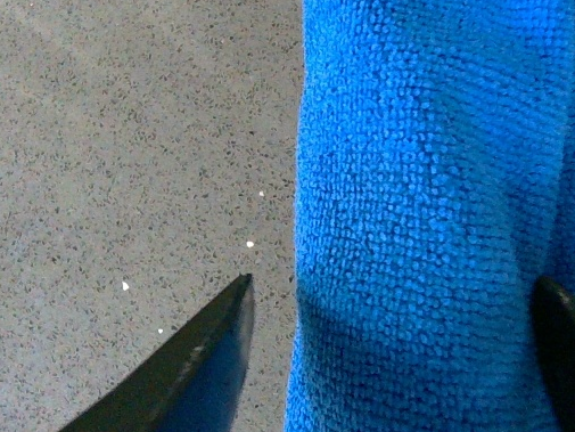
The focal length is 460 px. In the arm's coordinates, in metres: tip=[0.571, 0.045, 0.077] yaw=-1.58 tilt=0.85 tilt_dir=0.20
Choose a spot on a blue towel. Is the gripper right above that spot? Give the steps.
Blue towel: pixel (493, 133)
Where the gripper would land: (384, 293)
Error right in the picture ≈ 0.024 m
Error up in the picture ≈ 0.029 m
Picture right, in the arm's axes = (cos(yaw), sin(yaw)) = (cos(-1.58), sin(-1.58)) = (-0.009, -1.000)
Picture up, in the arm's axes = (-sin(yaw), cos(yaw)) = (1.000, -0.009)
Move = error right × picture right + error up × picture up = 0.024 × (-0.009, -1.000) + 0.029 × (1.000, -0.009) = (0.029, -0.024) m
Target = tip + move = (0.571, 0.045) + (0.029, -0.024) = (0.600, 0.021) m
Distance to move = √(0.029² + (-0.024)²) = 0.038 m
Lined up (within 0.02 m)? 0.038 ≥ 0.02, so no
